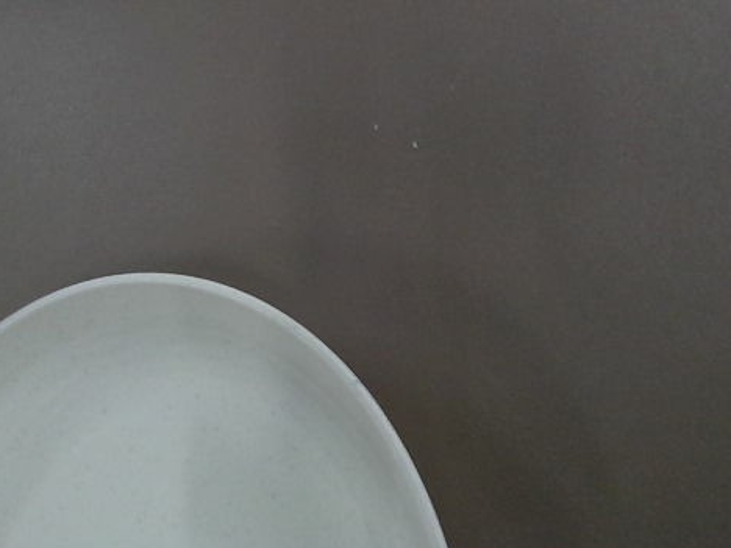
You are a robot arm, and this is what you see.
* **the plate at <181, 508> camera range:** 21.4 cm
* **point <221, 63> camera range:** 25.0 cm
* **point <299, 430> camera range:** 20.3 cm
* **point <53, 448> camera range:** 23.4 cm
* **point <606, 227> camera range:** 18.9 cm
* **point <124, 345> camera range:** 22.4 cm
